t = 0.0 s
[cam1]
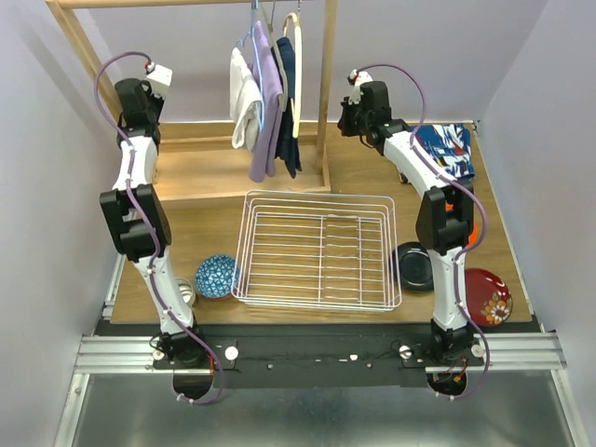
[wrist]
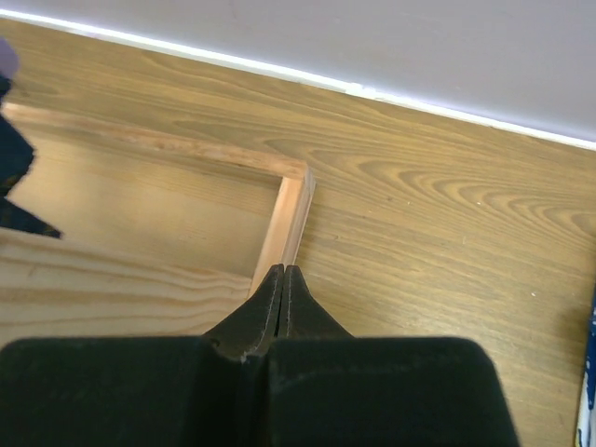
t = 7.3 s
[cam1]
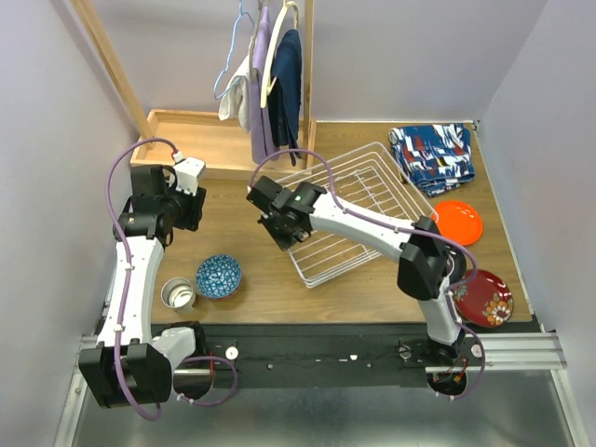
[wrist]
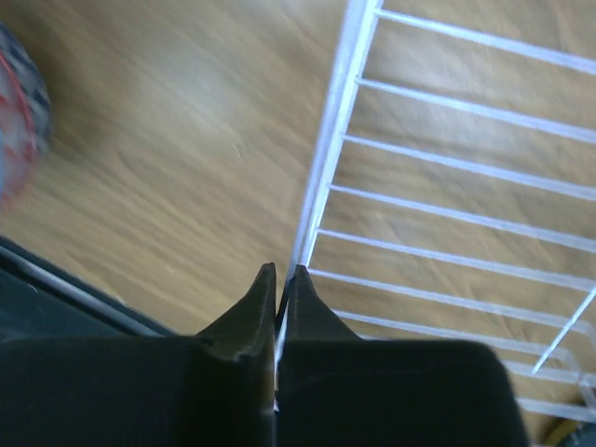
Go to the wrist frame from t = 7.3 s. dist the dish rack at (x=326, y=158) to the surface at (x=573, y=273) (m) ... 0.202
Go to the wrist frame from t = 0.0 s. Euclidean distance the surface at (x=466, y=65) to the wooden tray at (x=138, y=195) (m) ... 0.305
